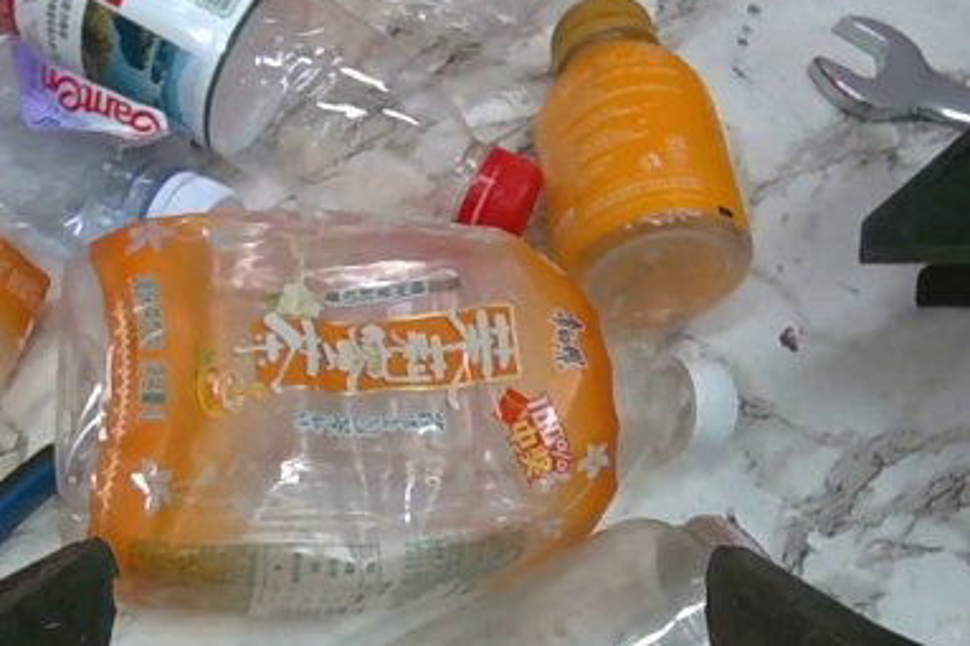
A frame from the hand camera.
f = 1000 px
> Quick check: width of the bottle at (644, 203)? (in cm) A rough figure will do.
6 cm
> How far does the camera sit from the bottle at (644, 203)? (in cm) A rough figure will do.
30 cm
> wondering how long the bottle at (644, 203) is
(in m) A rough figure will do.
0.12 m
